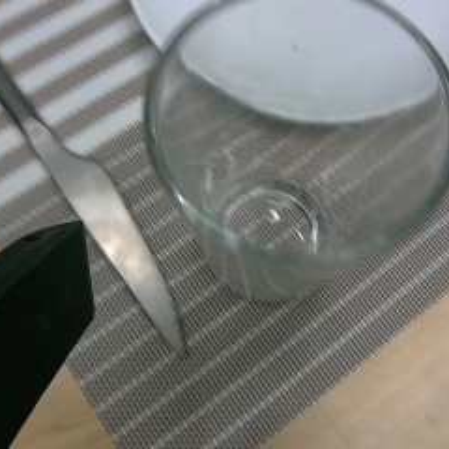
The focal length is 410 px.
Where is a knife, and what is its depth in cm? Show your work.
Position in the image: (79, 176)
Edge pixels: (54, 179), (85, 158)
Apparent size = √((85 - 54)² + (179 - 158)²) = 37 px
Real size ≈ 1.7 cm
Distance = focal length · real size / apparent size = 410 · 1.7 / 37 = 18.8 cm
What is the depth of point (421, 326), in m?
0.175
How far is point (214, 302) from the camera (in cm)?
17.6
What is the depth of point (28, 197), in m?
0.187
